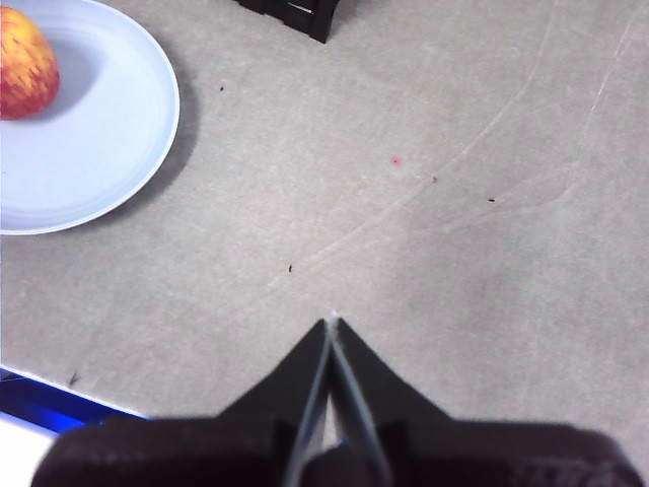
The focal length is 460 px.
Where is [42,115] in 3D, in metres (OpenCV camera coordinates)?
(-0.225, -0.098, 0.355)

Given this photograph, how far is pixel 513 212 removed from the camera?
0.40m

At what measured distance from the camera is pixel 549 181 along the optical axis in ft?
1.36

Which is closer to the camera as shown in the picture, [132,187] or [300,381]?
[300,381]

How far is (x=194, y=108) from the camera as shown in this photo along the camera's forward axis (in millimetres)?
381

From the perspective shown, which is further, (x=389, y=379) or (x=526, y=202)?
(x=526, y=202)

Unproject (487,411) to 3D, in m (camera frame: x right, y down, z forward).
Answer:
(0.117, 0.128, 0.347)

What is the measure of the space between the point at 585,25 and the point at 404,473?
0.55 m

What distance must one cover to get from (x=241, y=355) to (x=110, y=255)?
121 millimetres

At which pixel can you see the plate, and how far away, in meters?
(92,133), 0.357 meters

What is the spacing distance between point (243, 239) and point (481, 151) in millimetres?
225

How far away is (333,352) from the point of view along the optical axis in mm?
109

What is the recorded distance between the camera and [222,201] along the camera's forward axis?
36.1 centimetres

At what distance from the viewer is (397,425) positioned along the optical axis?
0.06m

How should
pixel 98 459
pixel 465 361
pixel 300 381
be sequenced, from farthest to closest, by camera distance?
pixel 465 361 → pixel 300 381 → pixel 98 459

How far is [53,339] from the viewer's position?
31.2 centimetres

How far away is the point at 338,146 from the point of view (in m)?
0.39

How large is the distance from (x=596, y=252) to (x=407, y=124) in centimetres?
20.0
